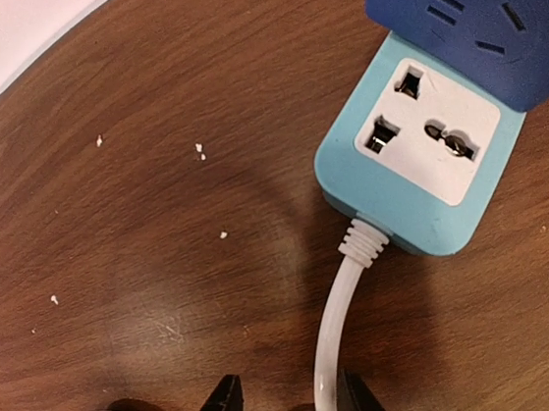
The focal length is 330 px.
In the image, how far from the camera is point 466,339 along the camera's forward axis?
101 millimetres

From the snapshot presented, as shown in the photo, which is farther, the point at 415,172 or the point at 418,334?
the point at 418,334

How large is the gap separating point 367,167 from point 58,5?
228 mm

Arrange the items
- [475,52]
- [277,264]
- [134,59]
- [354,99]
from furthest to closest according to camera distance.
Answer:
[134,59], [277,264], [354,99], [475,52]

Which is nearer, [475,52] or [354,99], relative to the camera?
[475,52]

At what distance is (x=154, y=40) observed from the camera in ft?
0.487

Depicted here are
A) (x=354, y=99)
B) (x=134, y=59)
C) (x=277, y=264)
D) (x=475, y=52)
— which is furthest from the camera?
(x=134, y=59)

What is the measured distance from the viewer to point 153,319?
0.130m

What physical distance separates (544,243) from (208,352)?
139mm

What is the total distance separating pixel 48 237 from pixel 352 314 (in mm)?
156

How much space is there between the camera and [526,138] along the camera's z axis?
0.103m

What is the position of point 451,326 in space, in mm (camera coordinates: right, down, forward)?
(63, 43, 103)

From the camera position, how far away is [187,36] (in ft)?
0.471

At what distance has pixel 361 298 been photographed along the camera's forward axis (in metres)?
0.112

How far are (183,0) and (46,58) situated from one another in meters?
0.107

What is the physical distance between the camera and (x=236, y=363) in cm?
12.0

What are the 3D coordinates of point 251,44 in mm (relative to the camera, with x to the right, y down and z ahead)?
(-10, -70, 134)

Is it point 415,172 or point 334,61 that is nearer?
point 415,172

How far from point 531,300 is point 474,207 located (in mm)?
58

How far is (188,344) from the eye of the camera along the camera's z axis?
0.125m

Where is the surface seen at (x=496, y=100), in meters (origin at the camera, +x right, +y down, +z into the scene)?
(0.064, -0.031, 0.079)

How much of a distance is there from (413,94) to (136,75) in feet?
0.423

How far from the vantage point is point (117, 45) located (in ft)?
0.508
